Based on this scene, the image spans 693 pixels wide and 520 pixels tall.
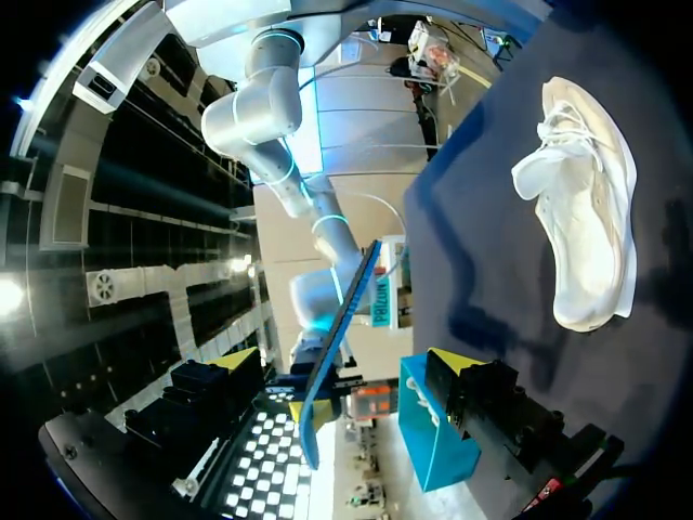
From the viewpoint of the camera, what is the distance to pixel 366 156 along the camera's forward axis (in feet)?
6.835

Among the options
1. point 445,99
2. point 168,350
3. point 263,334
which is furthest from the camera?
point 263,334

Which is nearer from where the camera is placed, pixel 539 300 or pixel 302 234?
pixel 539 300

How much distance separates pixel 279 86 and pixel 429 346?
90.3 cm

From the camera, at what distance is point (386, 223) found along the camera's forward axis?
2.187 metres

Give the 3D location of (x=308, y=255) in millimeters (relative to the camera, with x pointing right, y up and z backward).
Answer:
(-364, 101, -2262)

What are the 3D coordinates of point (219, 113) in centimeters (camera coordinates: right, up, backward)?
(-21.9, 26.5, -29.0)

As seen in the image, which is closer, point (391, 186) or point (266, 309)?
point (391, 186)

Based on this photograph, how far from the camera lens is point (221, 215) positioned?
5.031m

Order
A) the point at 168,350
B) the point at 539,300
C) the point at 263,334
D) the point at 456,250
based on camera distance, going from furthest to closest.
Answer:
the point at 263,334
the point at 168,350
the point at 456,250
the point at 539,300

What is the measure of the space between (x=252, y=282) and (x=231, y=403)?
650.7cm

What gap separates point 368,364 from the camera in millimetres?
2599

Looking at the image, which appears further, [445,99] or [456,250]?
[445,99]

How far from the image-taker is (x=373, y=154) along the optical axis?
208.5 centimetres

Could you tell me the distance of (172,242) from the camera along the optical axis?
11.792 ft

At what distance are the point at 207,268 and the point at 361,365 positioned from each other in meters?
4.105

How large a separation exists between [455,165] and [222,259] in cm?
583.7

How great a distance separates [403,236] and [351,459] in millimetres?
7211

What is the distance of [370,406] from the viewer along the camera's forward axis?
3.761 meters

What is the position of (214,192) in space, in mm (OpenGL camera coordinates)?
(-3081, 1735, -4627)

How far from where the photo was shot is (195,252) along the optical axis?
14.046 feet

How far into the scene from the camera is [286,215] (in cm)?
214.0
